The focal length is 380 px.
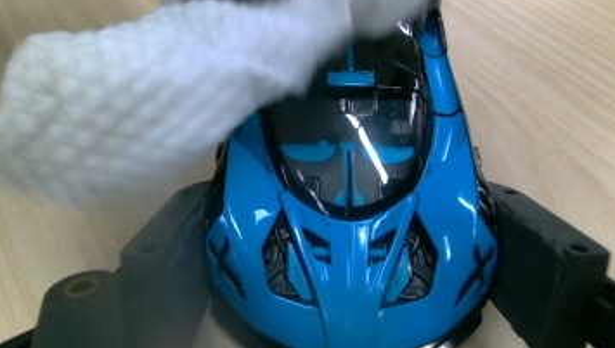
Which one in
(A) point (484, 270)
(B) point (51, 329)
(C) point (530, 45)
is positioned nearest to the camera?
(B) point (51, 329)

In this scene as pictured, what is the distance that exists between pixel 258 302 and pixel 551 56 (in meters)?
0.145

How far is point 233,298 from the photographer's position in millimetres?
75

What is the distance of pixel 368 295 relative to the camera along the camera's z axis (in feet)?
0.251

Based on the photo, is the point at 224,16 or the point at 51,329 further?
the point at 224,16

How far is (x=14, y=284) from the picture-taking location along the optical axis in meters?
0.102

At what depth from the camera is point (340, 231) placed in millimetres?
76

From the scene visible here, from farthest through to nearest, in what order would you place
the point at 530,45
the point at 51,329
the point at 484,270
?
1. the point at 530,45
2. the point at 484,270
3. the point at 51,329

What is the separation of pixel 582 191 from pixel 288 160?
95mm

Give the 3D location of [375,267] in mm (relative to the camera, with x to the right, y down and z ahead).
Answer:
(13, 18, 73)

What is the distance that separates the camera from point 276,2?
0.081 meters

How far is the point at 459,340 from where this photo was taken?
7.5 centimetres

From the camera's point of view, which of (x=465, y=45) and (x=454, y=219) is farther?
(x=465, y=45)

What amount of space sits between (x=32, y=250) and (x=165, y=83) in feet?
0.250

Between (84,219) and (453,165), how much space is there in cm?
10.4

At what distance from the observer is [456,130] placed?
0.086 m

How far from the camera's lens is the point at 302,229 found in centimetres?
7.6

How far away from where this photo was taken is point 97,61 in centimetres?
6.5

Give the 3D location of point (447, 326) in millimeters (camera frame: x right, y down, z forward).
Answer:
(29, 32, 78)

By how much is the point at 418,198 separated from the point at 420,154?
10 millimetres

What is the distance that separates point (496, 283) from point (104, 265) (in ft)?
0.326

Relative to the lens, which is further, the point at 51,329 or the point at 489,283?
the point at 489,283

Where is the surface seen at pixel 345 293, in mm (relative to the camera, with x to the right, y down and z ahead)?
(7, 23, 73)
